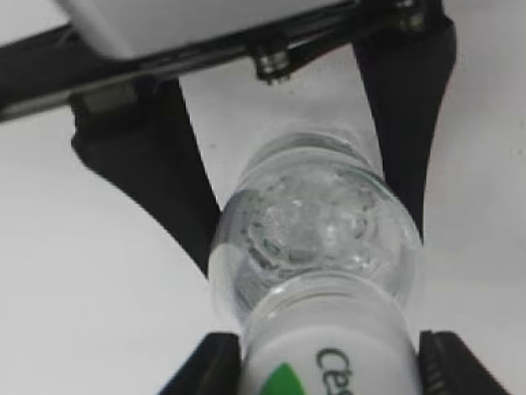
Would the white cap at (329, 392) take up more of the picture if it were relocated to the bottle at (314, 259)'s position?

no

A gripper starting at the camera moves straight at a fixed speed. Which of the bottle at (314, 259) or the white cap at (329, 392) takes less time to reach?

the white cap

